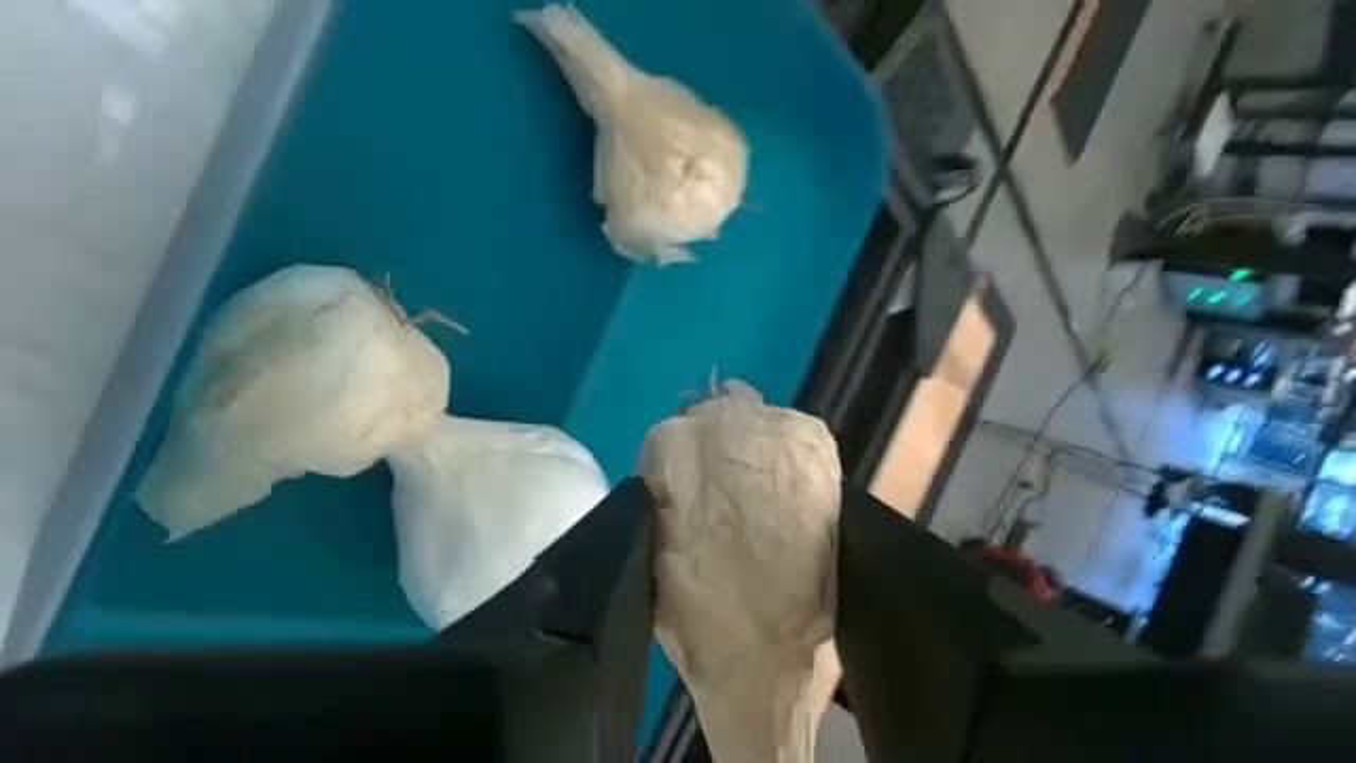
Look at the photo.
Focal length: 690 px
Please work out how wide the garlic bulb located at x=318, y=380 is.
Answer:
around 3.5 cm
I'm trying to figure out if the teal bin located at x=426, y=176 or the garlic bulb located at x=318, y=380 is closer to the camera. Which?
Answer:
the garlic bulb
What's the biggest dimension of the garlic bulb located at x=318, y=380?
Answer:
around 5.7 cm
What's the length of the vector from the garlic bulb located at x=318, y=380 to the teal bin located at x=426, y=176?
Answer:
around 6.1 cm
